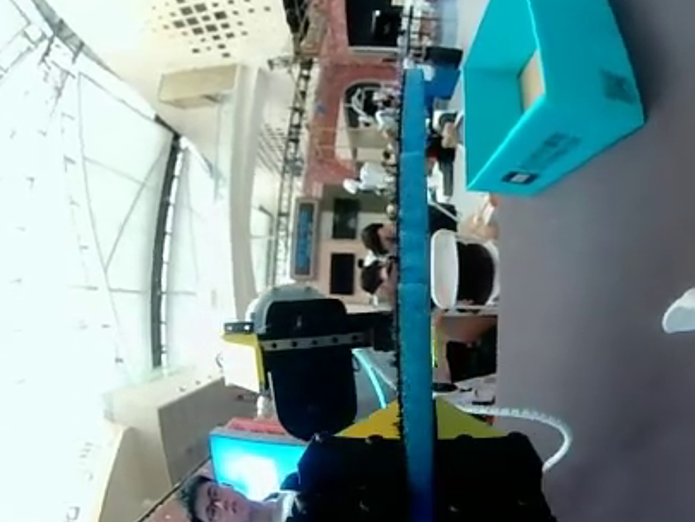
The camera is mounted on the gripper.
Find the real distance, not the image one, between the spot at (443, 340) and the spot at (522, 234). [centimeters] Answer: Around 178.6 centimeters, point to point.
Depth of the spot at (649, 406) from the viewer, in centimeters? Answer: Approximately 27.0 centimeters.
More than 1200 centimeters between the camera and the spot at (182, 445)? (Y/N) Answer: N
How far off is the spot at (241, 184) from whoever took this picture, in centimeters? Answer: I'd estimate 759.5 centimeters.
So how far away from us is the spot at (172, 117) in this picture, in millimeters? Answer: Close to 7728 millimeters.
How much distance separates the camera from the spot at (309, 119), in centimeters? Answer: Estimated at 725.3 centimeters.
